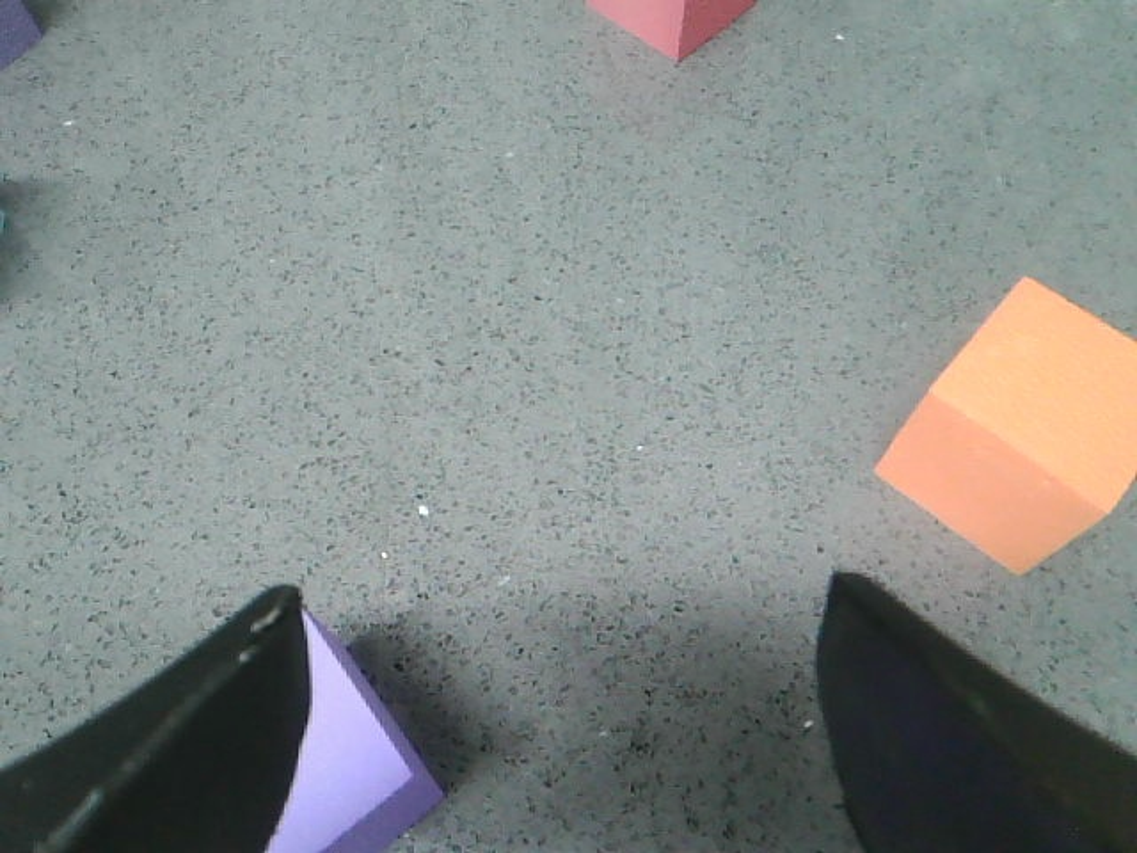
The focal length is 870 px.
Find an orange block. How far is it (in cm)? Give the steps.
Position in the image: (1017, 452)
Endpoints: (961, 534), (1107, 328)
Span in the image = sqrt((1107 - 961)^2 + (534 - 328)^2) = 252 px
Real span: about 8.2 cm
Depth = focal length * real span / span in the image = 870 * 8.2 / 252 = 28.3 cm
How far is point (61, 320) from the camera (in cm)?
35.9
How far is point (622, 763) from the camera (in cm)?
27.9
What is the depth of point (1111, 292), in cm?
36.4
